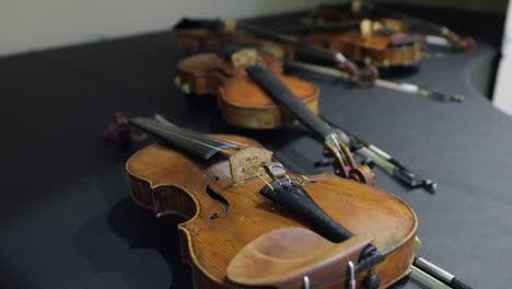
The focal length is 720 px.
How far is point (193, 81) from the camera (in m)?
1.18
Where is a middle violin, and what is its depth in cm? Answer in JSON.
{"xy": [262, 96], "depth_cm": 103.0}
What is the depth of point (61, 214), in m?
0.92
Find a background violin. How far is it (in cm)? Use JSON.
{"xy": [236, 27], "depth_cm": 148.9}
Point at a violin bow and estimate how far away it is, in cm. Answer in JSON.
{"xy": [379, 82], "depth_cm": 127.5}
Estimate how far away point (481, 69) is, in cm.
144.3
